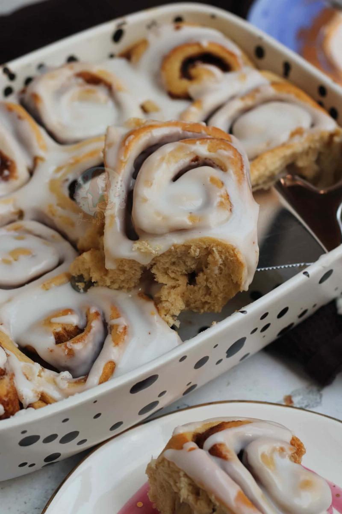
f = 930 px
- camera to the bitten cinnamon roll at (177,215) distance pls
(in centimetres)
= 43.9
